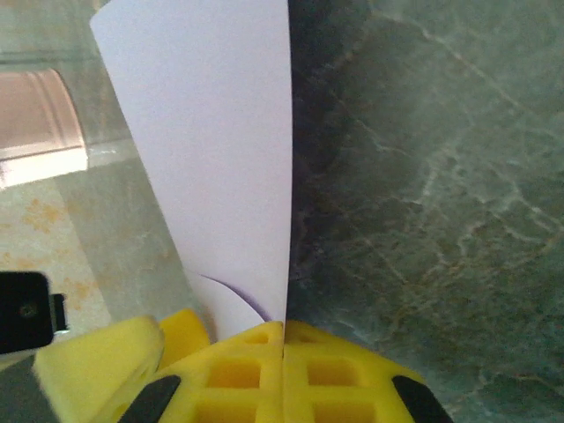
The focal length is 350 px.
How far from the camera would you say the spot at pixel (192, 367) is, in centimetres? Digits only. 6.7
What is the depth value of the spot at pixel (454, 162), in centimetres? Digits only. 6.5
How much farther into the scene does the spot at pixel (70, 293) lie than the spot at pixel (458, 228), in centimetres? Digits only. 48.8
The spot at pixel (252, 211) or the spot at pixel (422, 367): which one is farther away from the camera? spot at pixel (252, 211)
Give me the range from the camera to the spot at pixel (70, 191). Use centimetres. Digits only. 44.8
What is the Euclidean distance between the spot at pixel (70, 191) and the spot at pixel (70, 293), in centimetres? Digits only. 20.7
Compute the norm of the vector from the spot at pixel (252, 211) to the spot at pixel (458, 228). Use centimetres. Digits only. 6.9
